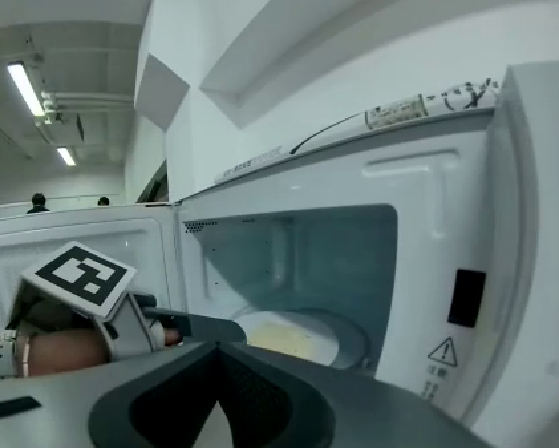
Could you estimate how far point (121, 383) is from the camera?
4.4 centimetres

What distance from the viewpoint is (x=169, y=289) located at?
10.45 inches

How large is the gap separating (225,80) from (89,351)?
79.2 cm

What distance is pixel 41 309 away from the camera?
0.06 m

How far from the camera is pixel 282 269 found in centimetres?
44.8

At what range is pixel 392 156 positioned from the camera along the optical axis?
0.09m

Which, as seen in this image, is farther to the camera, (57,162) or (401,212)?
(57,162)

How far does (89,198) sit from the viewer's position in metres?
3.38

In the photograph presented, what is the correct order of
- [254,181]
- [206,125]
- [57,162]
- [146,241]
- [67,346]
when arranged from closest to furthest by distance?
1. [67,346]
2. [254,181]
3. [146,241]
4. [206,125]
5. [57,162]

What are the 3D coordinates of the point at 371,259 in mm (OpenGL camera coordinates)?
(163, -60, -352)

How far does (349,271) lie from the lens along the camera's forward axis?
14.99 inches

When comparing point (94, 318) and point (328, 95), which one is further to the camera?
point (328, 95)

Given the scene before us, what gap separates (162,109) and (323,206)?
961mm

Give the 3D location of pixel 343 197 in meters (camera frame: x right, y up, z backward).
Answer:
(0.032, 0.014, -0.105)

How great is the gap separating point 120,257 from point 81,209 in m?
0.09

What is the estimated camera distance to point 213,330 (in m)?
0.15

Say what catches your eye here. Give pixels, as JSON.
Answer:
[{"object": "plate", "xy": [302, 338]}]

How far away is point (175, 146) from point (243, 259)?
658 mm
